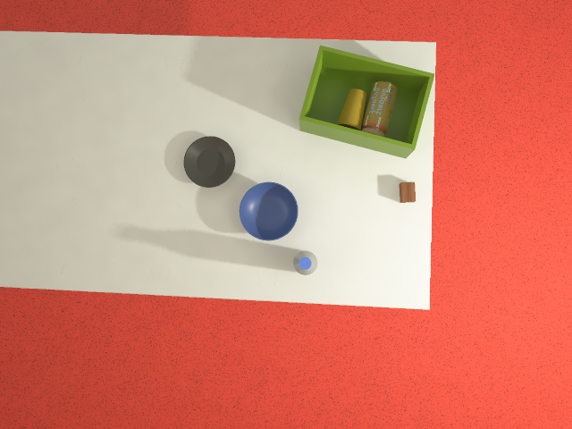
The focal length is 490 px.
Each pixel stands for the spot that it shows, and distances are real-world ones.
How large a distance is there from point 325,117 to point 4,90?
927 mm

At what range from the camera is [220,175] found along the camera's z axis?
1367 millimetres

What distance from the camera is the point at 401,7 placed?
2.020 metres

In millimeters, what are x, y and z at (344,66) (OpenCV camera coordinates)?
(158, -398, 1332)

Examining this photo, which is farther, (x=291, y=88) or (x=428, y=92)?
(x=291, y=88)

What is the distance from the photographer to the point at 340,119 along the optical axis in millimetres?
1321

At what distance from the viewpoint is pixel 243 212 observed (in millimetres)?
1330

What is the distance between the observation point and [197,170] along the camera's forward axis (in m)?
1.372

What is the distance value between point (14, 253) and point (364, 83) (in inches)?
42.67

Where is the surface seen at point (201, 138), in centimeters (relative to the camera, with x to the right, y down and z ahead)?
(-23.3, -21.0, 136.3)

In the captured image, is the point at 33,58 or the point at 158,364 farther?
the point at 158,364

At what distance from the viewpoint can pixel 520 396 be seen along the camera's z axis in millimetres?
1877

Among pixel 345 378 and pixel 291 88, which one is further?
pixel 345 378

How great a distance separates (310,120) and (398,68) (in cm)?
25.8

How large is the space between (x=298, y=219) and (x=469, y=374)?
1046 mm

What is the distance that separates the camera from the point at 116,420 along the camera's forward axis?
1.942 meters

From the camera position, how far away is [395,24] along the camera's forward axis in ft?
6.614
